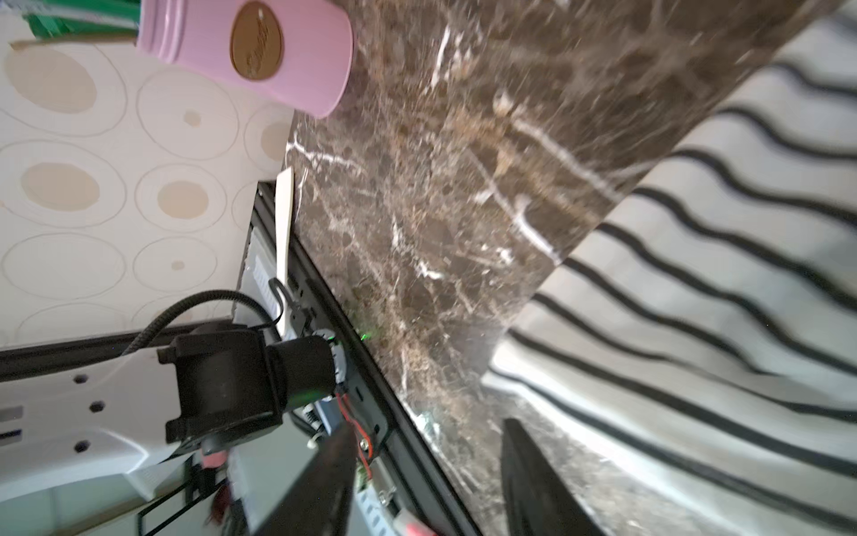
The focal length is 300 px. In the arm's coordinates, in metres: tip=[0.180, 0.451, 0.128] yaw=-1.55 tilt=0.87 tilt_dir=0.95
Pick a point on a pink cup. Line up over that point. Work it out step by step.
Pink cup: at (185, 28)
Spot straight below the gripper: (557, 359)
Gap right in the image: about -0.217 m
Gap up in the image: about 0.217 m
Image right, in the arm's axes = (cos(yaw), sin(yaw)) = (cos(-1.55), sin(-1.55)) = (0.021, -1.000)
Image up, in the arm's axes = (-sin(yaw), cos(yaw)) = (1.000, 0.021)
Move = gap right * image right + gap up * image up = -0.217 * (0.021, -1.000) + 0.217 * (1.000, 0.021) = (0.212, 0.222) m
Goal = tip + move = (0.180, 0.451) + (0.212, 0.222) = (0.392, 0.673) m
Distance to move = sqrt(0.212^2 + 0.222^2) = 0.307 m
Lined up already (within 0.02 m)? 0.307 >= 0.02, so no
